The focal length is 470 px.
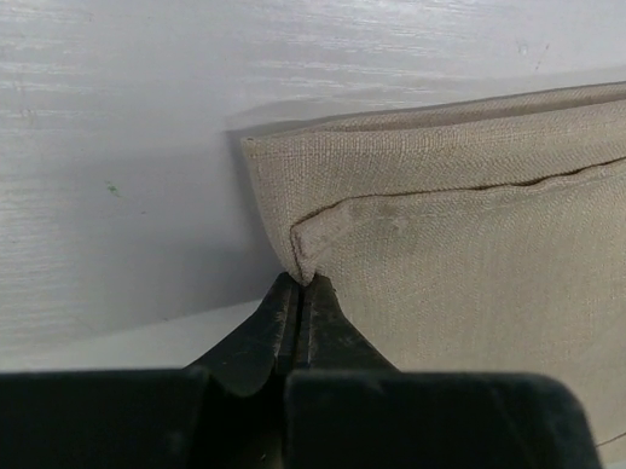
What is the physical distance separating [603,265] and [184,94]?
0.183m

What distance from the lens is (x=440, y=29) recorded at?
0.410 ft

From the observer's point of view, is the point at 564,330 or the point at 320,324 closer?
the point at 320,324

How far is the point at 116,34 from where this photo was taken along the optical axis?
0.337ft

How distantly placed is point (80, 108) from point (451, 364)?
16.9 cm

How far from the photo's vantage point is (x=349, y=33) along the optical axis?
11.8 cm

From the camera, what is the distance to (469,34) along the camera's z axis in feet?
0.421

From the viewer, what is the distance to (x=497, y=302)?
0.190m

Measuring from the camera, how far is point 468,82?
0.445 feet

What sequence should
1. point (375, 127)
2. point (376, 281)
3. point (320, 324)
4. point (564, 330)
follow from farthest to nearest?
1. point (564, 330)
2. point (376, 281)
3. point (375, 127)
4. point (320, 324)

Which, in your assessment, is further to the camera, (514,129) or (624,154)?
(624,154)

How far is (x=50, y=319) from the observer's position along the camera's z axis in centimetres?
13.2

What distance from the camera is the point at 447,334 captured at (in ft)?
0.624

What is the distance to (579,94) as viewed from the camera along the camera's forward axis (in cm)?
14.9

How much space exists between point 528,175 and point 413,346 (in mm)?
78

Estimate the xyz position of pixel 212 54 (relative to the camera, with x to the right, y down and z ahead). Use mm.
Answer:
(-24, -42, 111)

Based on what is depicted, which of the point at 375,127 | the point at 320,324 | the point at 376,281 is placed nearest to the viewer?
the point at 320,324

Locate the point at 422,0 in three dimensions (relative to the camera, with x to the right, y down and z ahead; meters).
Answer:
(0.028, -0.060, 0.120)

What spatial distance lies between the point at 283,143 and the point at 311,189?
17 mm

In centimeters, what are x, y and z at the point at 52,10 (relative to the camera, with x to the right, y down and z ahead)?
(-5.4, -4.6, 9.7)

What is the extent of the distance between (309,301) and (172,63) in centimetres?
6.5

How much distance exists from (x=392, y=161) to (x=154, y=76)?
68 mm

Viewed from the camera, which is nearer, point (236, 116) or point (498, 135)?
point (236, 116)
